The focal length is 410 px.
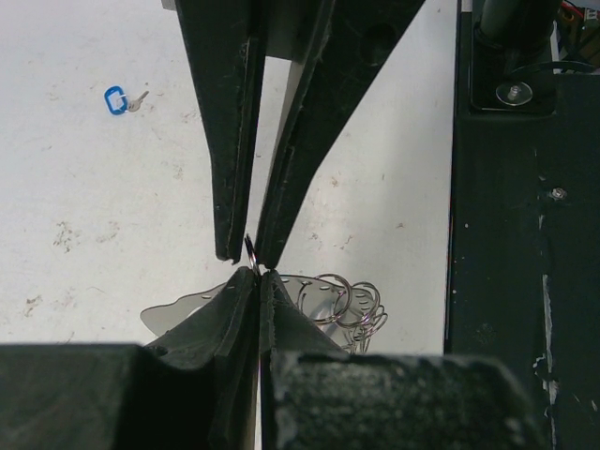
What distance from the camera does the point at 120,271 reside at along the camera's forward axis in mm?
355

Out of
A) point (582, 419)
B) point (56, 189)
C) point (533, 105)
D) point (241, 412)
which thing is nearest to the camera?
point (241, 412)

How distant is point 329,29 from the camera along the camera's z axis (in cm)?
9.1

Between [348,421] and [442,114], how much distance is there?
0.40 meters

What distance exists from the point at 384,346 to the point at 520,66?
0.29 metres

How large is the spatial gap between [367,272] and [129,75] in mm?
372

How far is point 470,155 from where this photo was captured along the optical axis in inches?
14.38

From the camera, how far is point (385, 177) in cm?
36.7

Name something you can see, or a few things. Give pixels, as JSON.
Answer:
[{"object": "pale grey keyring plate", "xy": [183, 309]}]

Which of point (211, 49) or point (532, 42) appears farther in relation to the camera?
point (532, 42)

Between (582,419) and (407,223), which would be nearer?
(582,419)

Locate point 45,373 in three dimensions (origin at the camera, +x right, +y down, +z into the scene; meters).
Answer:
(-0.020, 0.012, 0.030)

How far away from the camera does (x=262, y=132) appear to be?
1.278ft

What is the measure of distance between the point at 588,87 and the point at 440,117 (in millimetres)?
130

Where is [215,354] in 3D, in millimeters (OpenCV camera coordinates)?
(-15, 23, 70)

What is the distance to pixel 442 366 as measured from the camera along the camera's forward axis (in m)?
0.03

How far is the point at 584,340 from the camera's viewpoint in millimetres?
285

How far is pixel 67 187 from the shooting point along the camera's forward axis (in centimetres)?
41.0
